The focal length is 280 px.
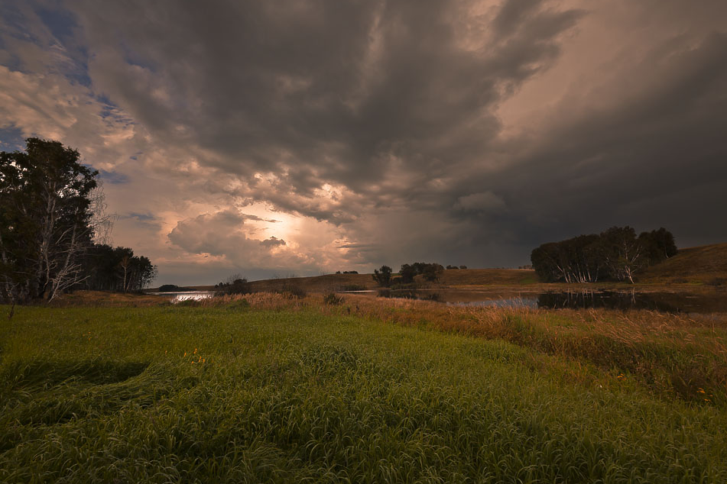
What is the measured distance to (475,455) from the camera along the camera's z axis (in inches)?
150

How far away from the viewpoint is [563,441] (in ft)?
12.8

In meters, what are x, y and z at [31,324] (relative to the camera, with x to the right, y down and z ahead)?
(-13.77, 3.44, 11.70)

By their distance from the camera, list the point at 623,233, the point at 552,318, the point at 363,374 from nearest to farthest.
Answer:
the point at 363,374 < the point at 552,318 < the point at 623,233

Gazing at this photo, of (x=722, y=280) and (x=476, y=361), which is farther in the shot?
(x=722, y=280)

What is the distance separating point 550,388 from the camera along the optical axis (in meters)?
6.18

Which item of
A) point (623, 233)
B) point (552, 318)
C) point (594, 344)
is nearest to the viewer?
point (594, 344)

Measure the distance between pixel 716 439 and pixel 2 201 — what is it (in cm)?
3733

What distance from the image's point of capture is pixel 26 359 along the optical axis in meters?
5.73

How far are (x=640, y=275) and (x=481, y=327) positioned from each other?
9141 centimetres

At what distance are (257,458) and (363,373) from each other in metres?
3.23

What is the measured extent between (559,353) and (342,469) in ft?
31.6

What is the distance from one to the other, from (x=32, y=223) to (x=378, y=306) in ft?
86.5

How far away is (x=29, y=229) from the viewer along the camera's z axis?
20.4 m

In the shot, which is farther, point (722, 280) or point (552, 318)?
point (722, 280)

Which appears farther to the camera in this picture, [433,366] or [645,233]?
[645,233]

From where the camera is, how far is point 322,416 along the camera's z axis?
432 cm

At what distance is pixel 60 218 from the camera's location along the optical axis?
25.1 metres

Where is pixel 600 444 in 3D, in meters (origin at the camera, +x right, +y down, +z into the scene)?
(3.18, 2.73, 3.77)

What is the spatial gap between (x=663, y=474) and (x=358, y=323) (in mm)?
12368

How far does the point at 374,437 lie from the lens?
13.3ft

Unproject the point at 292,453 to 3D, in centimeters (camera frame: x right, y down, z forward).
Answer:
(-94, 283, 376)

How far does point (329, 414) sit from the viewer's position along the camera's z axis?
443 cm
